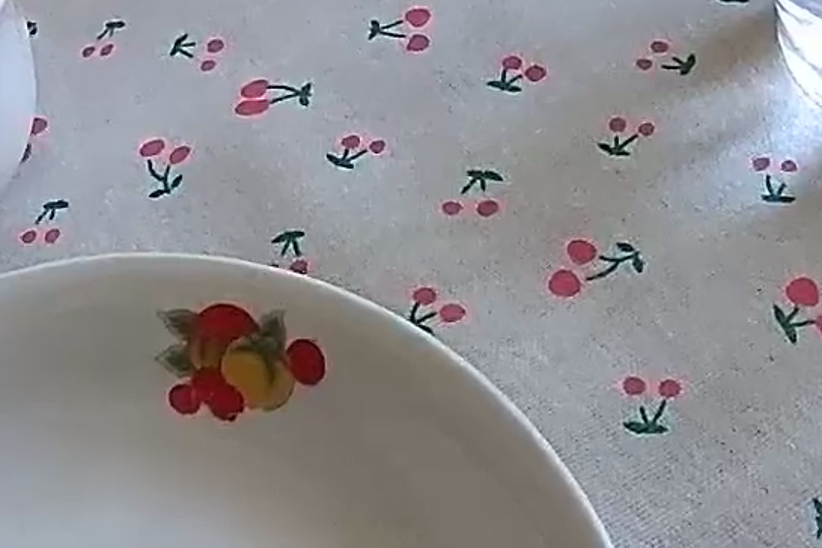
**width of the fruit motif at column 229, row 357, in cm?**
1.8

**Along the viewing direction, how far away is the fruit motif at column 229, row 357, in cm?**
18.7

